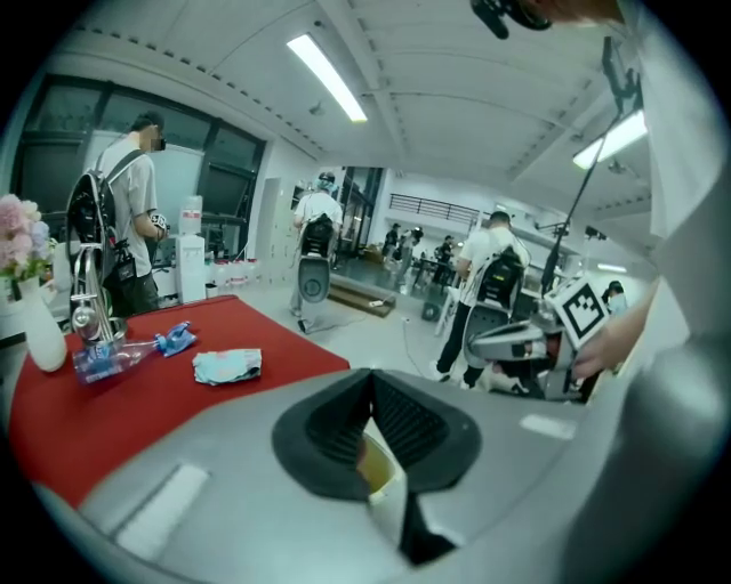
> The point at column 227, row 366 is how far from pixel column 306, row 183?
3.27 m.
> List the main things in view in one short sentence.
In view are a red-covered table, a white vase of flowers, a clear plastic bottle, crumpled light blue and blue items, a water dispenser, several people, backpacks, a square marker and ceiling lights.
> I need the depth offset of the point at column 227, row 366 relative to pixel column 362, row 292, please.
-2.83 m.
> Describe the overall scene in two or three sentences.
This is a wide fisheye view of a bright indoor room with white walls, strip lights and dark-framed windows. A table with a red cover stands on the left, and several people, some wearing backpacks, stand around the room. A gripper with dark ribbed fingers is at the bottom, and another device with a black-and-white square marker is on the right.
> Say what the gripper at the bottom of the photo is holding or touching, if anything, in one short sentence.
A pale, yellowish item is visible between the dark fingers, and they seem to be holding it.
